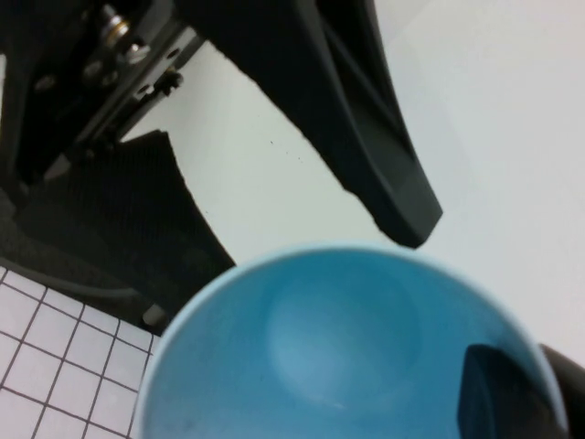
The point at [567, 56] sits 54.9cm from the camera.
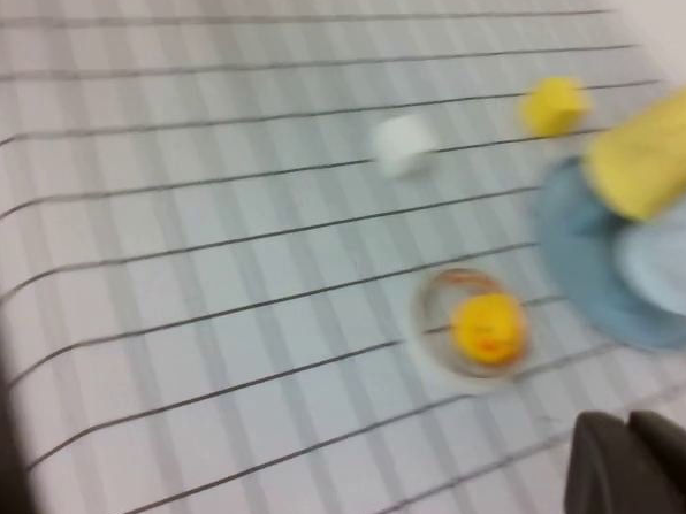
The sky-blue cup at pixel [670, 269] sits 41.3cm from the camera.
